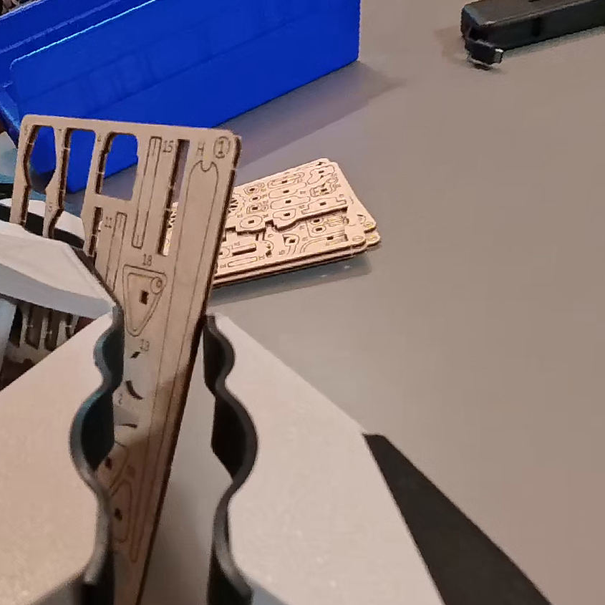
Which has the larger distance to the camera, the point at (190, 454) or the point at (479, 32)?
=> The point at (479, 32)
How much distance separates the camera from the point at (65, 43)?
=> Roughly 376 millimetres
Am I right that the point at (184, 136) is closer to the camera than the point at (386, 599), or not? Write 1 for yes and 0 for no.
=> 0
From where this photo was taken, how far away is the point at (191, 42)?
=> Roughly 430 millimetres
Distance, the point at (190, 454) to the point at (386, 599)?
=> Roughly 168 millimetres
